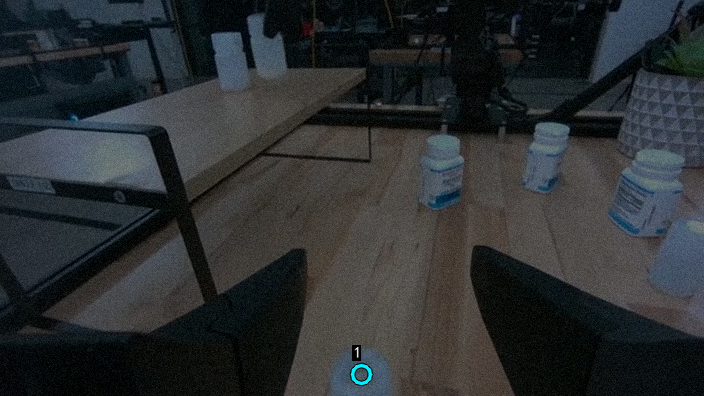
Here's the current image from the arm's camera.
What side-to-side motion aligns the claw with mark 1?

0.7 centimeters left

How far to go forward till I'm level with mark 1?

4.7 centimeters

